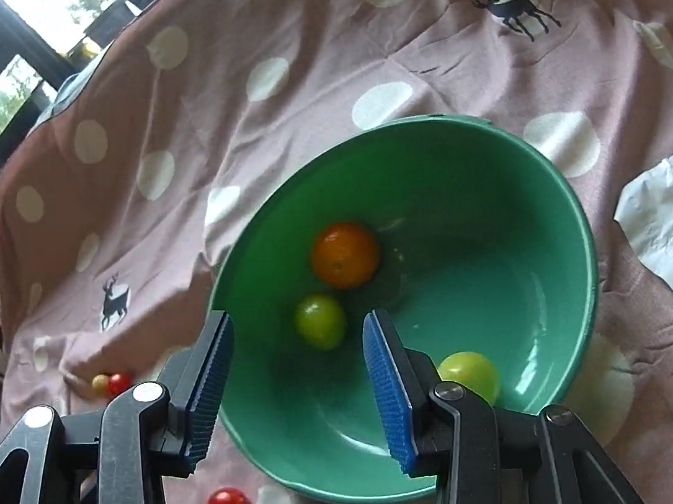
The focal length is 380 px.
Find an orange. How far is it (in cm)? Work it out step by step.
Position in the image: (347, 250)
Opposite edges: (311, 255), (379, 255)
Span in pixels = 379 − 311 = 68 px
Physical span ≈ 4.5 cm
Depth = focal length × physical span ÷ span in pixels = 380 × 4.5 ÷ 68 = 25.1 cm
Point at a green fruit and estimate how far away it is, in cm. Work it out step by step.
Position in the image: (319, 317)
Opposite edges: (320, 294), (320, 349)
Span in pixels = 349 − 294 = 55 px
Physical span ≈ 3.6 cm
Depth = focal length × physical span ÷ span in pixels = 380 × 3.6 ÷ 55 = 24.9 cm
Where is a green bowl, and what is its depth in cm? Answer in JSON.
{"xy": [488, 267], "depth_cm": 21.3}
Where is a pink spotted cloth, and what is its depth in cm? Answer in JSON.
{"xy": [343, 18], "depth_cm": 43.3}
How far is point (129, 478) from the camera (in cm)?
5.0
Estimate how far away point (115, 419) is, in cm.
6.5
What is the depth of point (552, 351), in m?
0.15
